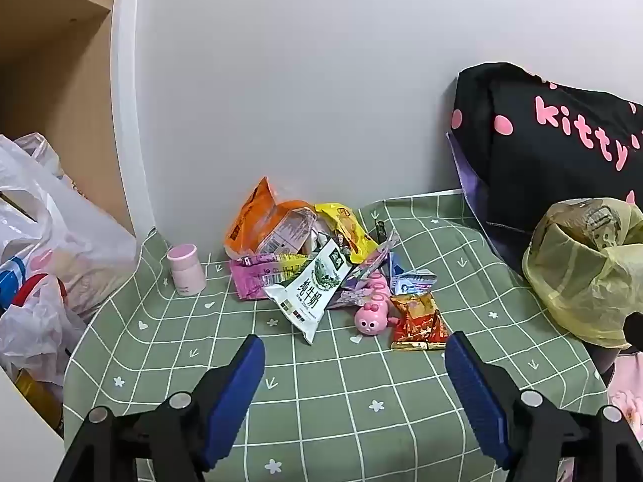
Which is at less depth: the orange bag @ (262,222) or the red-gold wrapper @ (419,327)?
=> the red-gold wrapper
Given the yellow wrapper @ (349,229) and the green checked tablecloth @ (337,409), return the one farther from the camera.
=> the yellow wrapper
the pink caterpillar toy vs the small pink jar, which is further away
=> the small pink jar
What's the distance to the white milk pouch from the camera position (centimetres)? Don't use digits.
=> thirty-seven centimetres
Camera-to-yellow bag @ (596,264) range (centimetres)? Don't use digits.
=> twenty-nine centimetres
